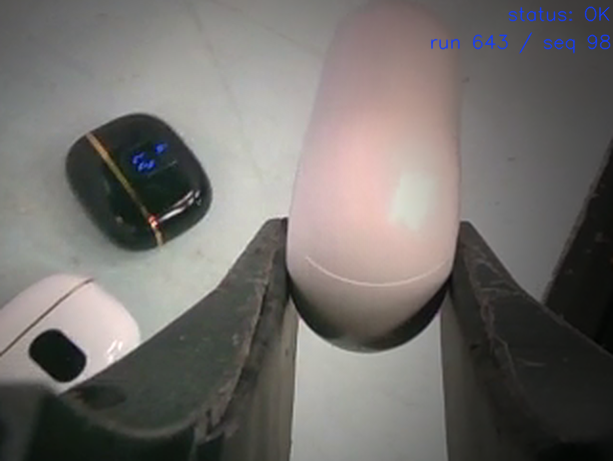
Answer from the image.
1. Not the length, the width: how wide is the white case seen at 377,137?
around 0.9 in
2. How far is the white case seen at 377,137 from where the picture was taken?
around 4.8 in
